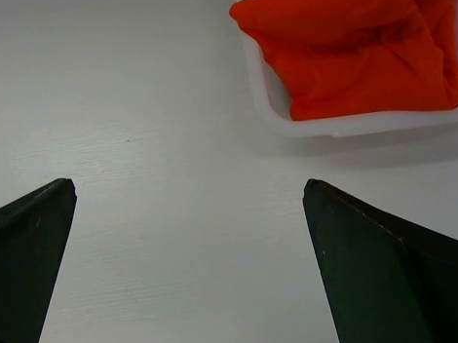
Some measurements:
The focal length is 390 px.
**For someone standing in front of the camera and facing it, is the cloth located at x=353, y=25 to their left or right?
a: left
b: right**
a

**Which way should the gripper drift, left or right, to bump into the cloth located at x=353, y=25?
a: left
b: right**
b

